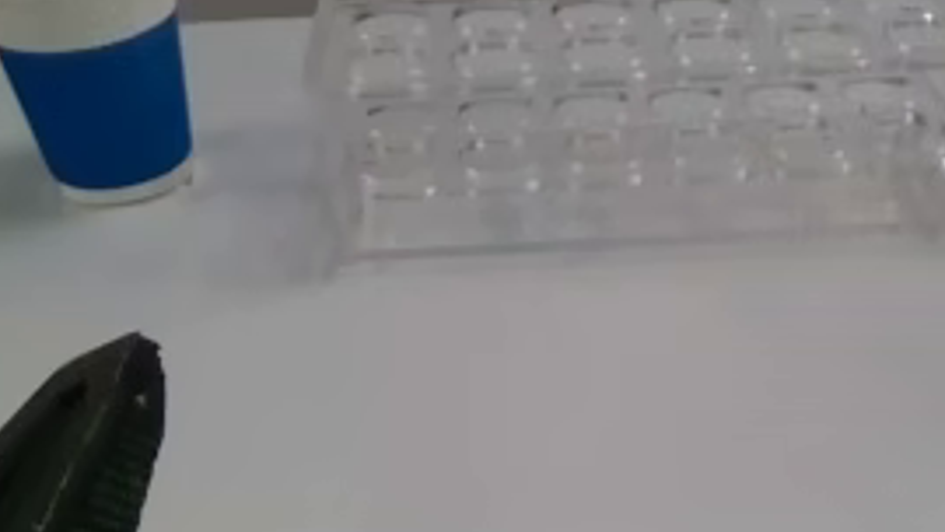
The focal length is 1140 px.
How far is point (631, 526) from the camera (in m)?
0.309
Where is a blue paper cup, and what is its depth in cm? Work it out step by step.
Position in the image: (82, 36)
Edge pixels: (18, 97), (177, 33)
Size in the image = √((177 − 18)² + (97 − 33)²) = 171 px
True size ≈ 6.5 cm
Distance from the camera = focal length × true size ÷ size in the image = 1140 × 6.5 ÷ 171 = 43.3 cm
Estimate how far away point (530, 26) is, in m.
0.405
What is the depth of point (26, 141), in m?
0.507
